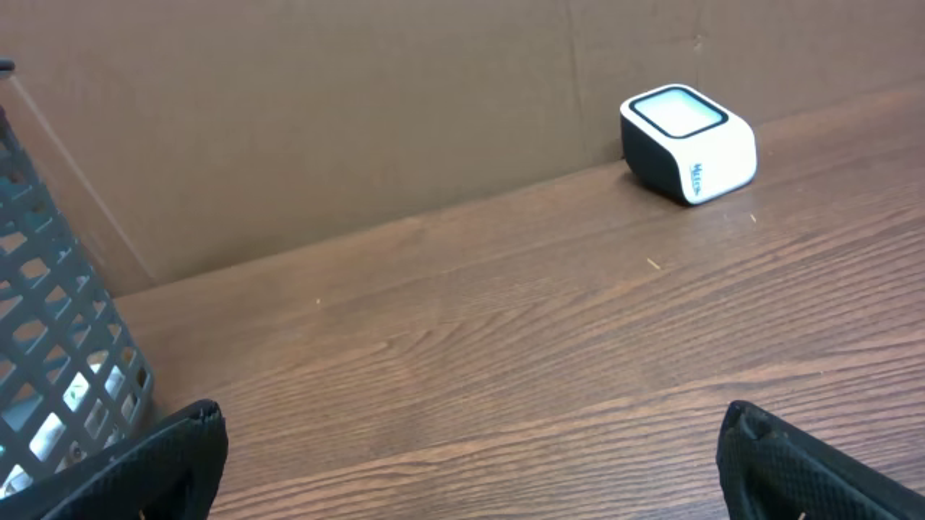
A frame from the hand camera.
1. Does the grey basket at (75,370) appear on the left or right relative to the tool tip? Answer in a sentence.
For alignment with the grey basket at (75,370), the direction of travel is left.
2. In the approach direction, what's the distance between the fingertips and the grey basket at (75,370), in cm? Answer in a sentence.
In the pointing direction, the distance still to close between the jaws and the grey basket at (75,370) is 16.1 cm.
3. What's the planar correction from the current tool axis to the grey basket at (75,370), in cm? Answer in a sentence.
To line the gripper up with the grey basket at (75,370) in its own frame, it should move 24.5 cm left and 11.8 cm down.
